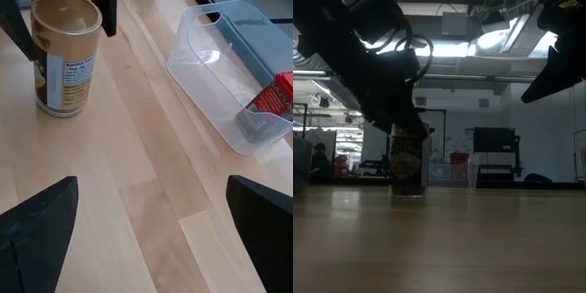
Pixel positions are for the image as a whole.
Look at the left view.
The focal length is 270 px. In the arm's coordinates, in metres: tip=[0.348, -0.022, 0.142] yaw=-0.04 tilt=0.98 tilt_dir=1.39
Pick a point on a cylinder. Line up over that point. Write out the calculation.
Cylinder: pixel (63, 56)
Where the gripper would land: (102, 265)
Error right in the image: about -0.055 m
Error up in the image: about 0.143 m
Image right, in the arm's axes = (cos(yaw), sin(yaw)) = (cos(-0.04), sin(-0.04)) = (0.999, -0.040)
Image up, in the arm's axes = (-sin(yaw), cos(yaw)) = (0.040, 0.999)
Move = error right * image right + error up * image up = -0.055 * (0.999, -0.040) + 0.143 * (0.040, 0.999) = (-0.049, 0.145) m
Goal = tip + move = (0.348, -0.022) + (-0.049, 0.145) = (0.299, 0.123) m
Distance to move = sqrt((-0.049)^2 + 0.145^2) = 0.153 m
Lined up already (within 0.02 m)? 0.153 >= 0.02, so no
